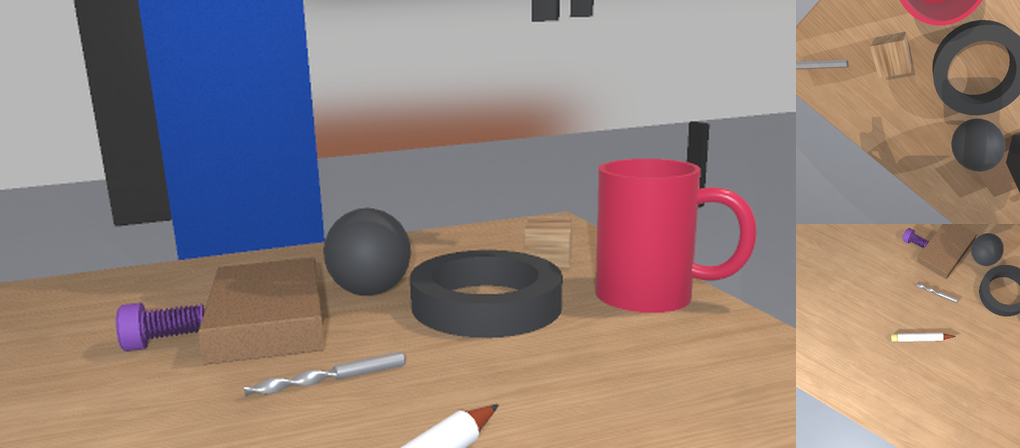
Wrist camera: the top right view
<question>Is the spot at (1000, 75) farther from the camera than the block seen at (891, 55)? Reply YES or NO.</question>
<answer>YES</answer>
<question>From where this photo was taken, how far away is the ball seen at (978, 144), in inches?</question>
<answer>11.0 in</answer>
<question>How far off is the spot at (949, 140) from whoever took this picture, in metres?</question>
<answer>0.351 m</answer>
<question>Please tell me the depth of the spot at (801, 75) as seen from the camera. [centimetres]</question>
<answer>30.7 cm</answer>
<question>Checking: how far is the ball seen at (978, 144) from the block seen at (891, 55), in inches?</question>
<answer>5.5 in</answer>
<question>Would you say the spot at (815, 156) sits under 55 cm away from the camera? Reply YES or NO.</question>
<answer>NO</answer>
